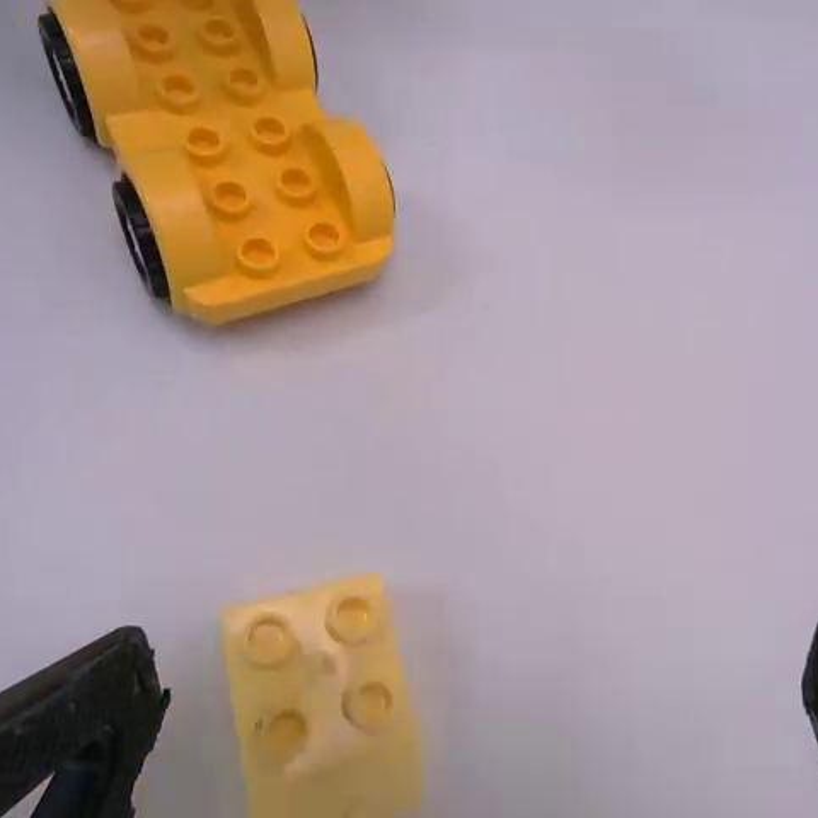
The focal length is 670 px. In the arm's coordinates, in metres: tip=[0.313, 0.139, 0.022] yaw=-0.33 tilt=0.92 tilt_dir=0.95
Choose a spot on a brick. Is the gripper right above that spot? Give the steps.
Brick: pixel (331, 764)
Going straight down, the gripper lands at: (409, 675)
Error right in the picture ≈ -0.014 m
Error up in the picture ≈ -0.015 m
Picture right, in the arm's axes = (cos(yaw), sin(yaw)) = (cos(-0.33), sin(-0.33)) = (0.946, -0.324)
Picture up, in the arm's axes = (-sin(yaw), cos(yaw)) = (0.324, 0.946)
Move = error right × picture right + error up × picture up = -0.014 × (0.946, -0.324) + (-0.015) × (0.324, 0.946) = (-0.018, -0.010) m
Goal = tip + move = (0.313, 0.139) + (-0.018, -0.010) = (0.295, 0.129) m
Distance to move = √((-0.018)² + (-0.010)²) = 0.021 m
Lined up (within 0.02 m)? 0.021 ≥ 0.02, so no
